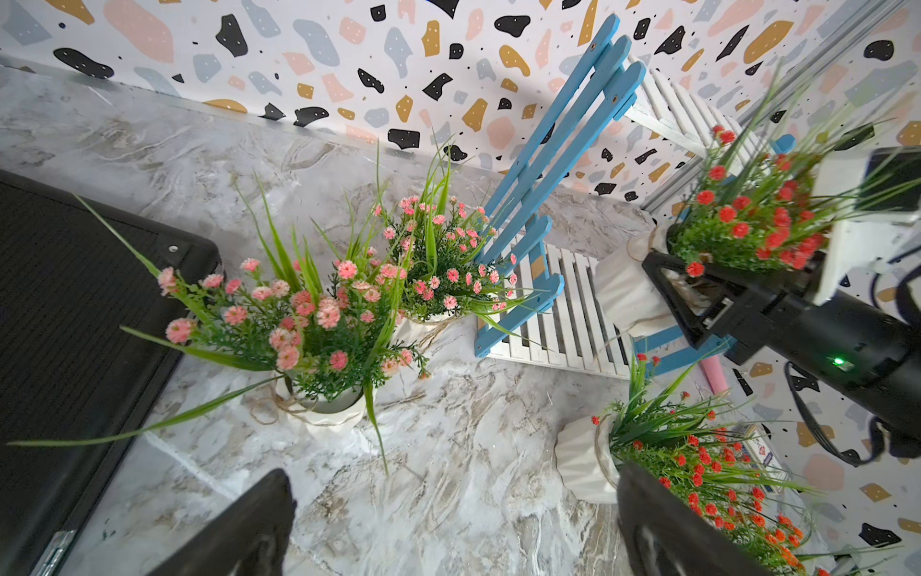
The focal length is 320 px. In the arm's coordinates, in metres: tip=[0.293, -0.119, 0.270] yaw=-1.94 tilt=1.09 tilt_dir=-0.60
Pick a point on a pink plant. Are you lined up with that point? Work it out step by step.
Pink plant: pixel (180, 327)
Spot straight below the gripper: (340, 507)
Error right in the image: about -0.104 m
Error up in the image: about 0.059 m
Image right, in the arm's axes = (cos(yaw), sin(yaw)) = (cos(-1.94), sin(-1.94)) = (-0.361, -0.933)
Image up, in the arm's axes = (-sin(yaw), cos(yaw)) = (0.933, -0.361)
Move = error right * image right + error up * image up = -0.104 * (-0.361, -0.933) + 0.059 * (0.933, -0.361) = (0.093, 0.076) m
Target = tip + move = (0.293, -0.119) + (0.093, 0.076) = (0.386, -0.043) m
Length of the move = sqrt(0.093^2 + 0.076^2) = 0.120 m
Lined up (within 0.02 m)? 0.120 >= 0.02, so no
